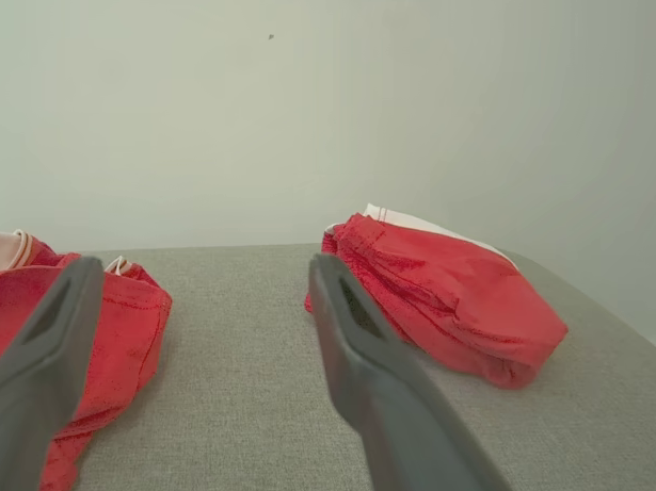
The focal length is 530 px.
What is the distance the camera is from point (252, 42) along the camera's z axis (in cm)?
61.3

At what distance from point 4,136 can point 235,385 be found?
468 millimetres

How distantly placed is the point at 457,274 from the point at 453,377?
0.07 metres

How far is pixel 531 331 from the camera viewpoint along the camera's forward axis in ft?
1.09

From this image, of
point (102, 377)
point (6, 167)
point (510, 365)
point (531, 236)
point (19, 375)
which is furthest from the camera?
point (531, 236)

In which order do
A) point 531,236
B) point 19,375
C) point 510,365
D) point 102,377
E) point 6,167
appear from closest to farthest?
point 19,375
point 102,377
point 510,365
point 6,167
point 531,236

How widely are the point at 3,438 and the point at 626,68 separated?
807 mm

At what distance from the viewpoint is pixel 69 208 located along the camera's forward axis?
621mm

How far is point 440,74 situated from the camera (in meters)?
0.67

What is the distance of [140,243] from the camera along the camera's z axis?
2.145 ft

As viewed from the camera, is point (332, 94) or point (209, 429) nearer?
point (209, 429)

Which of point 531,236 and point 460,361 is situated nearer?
point 460,361

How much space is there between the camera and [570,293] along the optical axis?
0.49 m

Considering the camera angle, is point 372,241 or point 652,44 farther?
point 652,44

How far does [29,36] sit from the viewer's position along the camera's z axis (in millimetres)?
552

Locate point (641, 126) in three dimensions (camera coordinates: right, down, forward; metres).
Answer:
(0.391, -0.152, 0.751)

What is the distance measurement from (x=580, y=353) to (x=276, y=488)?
242mm

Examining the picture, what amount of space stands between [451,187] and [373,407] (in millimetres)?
661

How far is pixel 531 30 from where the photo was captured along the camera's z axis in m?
0.68

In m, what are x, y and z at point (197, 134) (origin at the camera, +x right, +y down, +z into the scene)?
(-0.159, -0.138, 0.630)

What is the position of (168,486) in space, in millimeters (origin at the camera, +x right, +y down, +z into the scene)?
(-80, 122, 253)

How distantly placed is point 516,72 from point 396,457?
695 mm

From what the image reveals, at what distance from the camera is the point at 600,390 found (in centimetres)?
35.3
